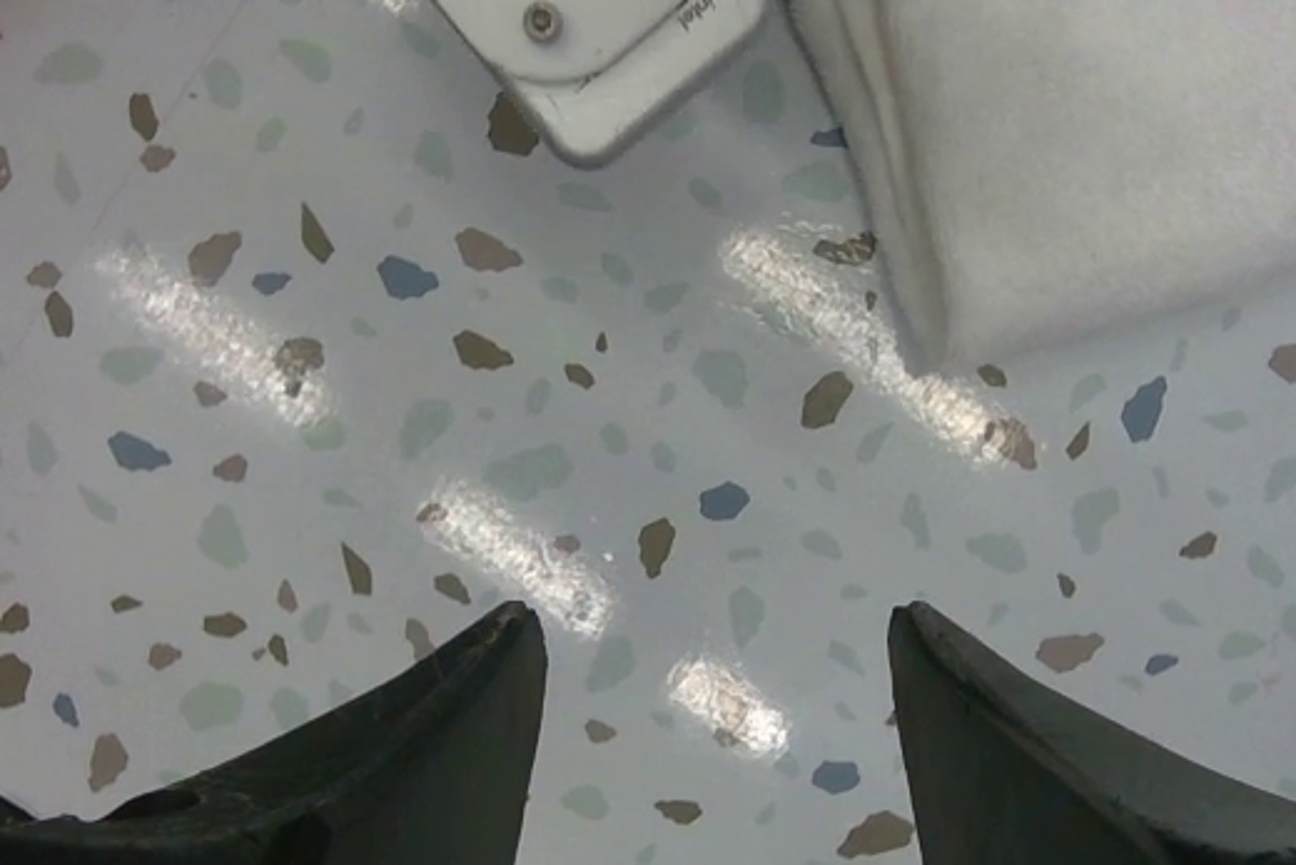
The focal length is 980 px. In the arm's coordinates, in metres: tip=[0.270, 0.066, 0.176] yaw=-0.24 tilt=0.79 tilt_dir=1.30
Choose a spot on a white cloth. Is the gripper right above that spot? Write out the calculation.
White cloth: pixel (1120, 105)
Going straight down, the gripper lands at: (704, 516)
Error right in the picture ≈ 0.115 m
Error up in the picture ≈ 0.118 m
Picture right, in the arm's axes = (cos(yaw), sin(yaw)) = (cos(-0.24), sin(-0.24)) = (0.971, -0.238)
Picture up, in the arm's axes = (-sin(yaw), cos(yaw)) = (0.238, 0.971)
Move = error right × picture right + error up × picture up = 0.115 × (0.971, -0.238) + 0.118 × (0.238, 0.971) = (0.140, 0.087) m
New position = tip + move = (0.270, 0.066) + (0.140, 0.087) = (0.410, 0.153) m
Distance to move = √(0.140² + 0.087²) = 0.165 m
Lined up (within 0.02 m)? 0.165 ≥ 0.02, so no
